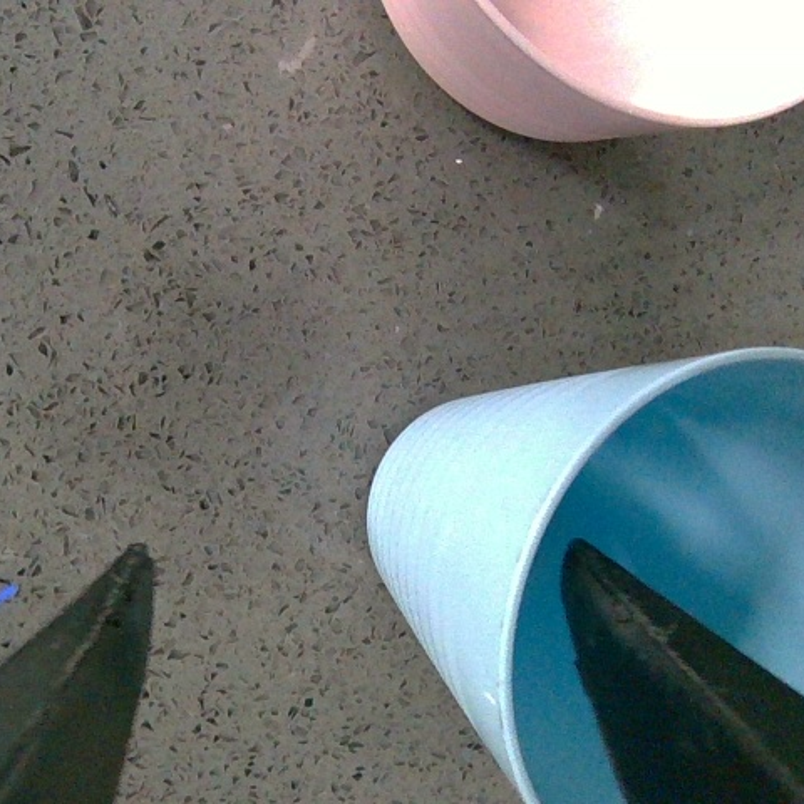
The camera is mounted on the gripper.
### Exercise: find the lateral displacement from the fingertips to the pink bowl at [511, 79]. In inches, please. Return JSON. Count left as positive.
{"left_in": -1.3}

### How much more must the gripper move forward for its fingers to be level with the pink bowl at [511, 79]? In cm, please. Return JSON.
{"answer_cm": 7.2}

